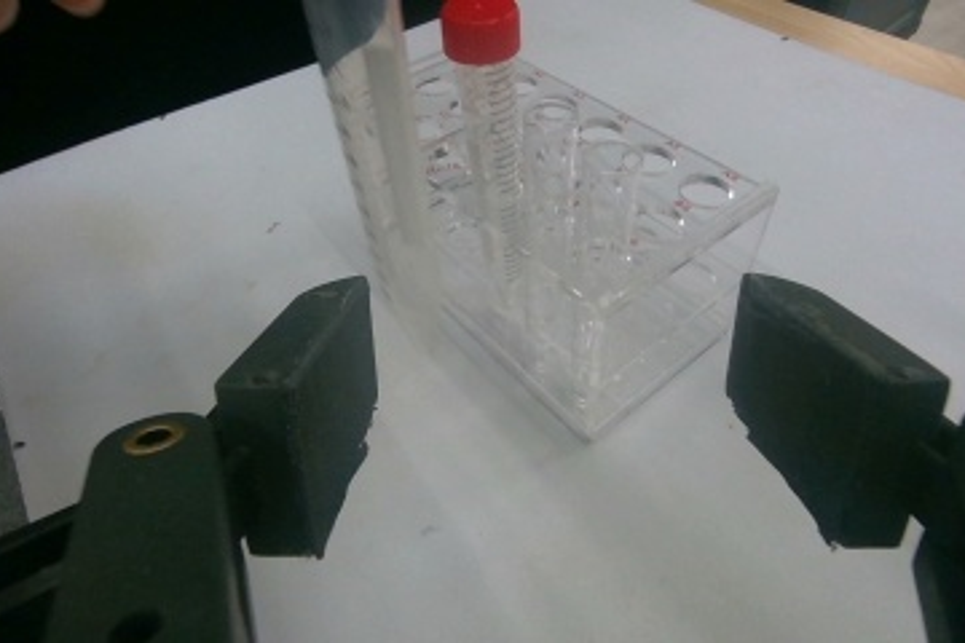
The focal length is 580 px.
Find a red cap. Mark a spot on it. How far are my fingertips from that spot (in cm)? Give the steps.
Where the fingertips would meet: at (557, 366), depth ≈ 11.2 cm
Red cap: at (494, 30), depth ≈ 14.6 cm
Ahead = object depth − fingertip depth = 14.6 − 11.2 = 3.4 cm
Right of the fingertips ≈ -1.3 cm
Down from the fingertips ≈ -8.2 cm
Straight-line distance = √(ahead² + right² + down²) = √(3.4² + (-1.3)² + (-8.2)²) = 9.0 cm
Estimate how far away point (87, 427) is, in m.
0.222
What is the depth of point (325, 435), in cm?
7.9
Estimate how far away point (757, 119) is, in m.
0.340
